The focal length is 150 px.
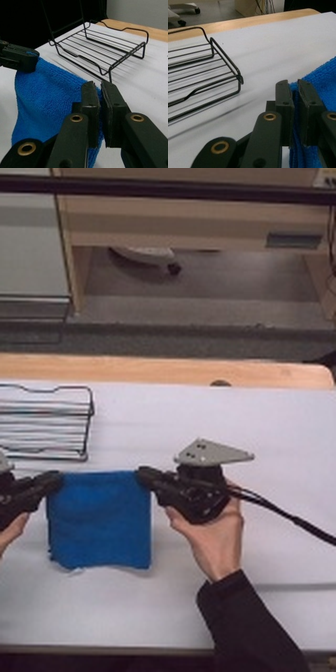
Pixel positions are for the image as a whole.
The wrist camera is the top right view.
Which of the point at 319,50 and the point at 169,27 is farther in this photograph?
the point at 169,27

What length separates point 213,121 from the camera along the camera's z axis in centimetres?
21.8

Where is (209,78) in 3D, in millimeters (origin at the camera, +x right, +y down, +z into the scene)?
(-71, -9, 276)

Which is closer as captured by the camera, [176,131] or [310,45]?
[176,131]

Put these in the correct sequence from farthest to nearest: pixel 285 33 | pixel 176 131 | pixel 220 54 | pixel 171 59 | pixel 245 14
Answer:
pixel 245 14, pixel 285 33, pixel 171 59, pixel 220 54, pixel 176 131

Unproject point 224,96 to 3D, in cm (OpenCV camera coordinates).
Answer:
(-4.0, 2.0, 24.5)

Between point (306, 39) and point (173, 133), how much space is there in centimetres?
35.3

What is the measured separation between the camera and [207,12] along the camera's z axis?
1920 mm

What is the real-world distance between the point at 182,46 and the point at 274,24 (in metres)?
0.25

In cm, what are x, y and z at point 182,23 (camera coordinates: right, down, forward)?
(-68.2, -60.4, 164.2)

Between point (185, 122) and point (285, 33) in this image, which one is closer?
point (185, 122)

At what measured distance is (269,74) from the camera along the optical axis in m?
0.29

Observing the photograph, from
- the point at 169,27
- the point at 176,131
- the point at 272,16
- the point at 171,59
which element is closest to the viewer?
the point at 176,131

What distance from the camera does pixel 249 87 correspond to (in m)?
0.26

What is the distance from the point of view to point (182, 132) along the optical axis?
0.21 m

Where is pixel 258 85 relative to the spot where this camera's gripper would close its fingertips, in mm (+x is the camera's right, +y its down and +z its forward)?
(-17, -6, 158)

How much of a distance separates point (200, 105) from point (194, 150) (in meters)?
0.07

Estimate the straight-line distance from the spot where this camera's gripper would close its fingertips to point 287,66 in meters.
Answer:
0.20

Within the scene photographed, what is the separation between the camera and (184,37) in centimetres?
40.0

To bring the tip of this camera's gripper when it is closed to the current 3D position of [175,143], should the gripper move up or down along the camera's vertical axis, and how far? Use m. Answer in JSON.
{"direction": "down", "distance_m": 0.064}

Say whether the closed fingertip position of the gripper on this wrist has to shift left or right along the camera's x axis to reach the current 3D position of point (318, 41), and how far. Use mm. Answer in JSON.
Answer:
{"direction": "right", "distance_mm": 151}

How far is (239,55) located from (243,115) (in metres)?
0.15

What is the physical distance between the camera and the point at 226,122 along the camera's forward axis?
0.711 feet

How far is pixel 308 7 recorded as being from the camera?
4.281 ft

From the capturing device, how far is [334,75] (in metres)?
0.11

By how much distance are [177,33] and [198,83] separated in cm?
21.2
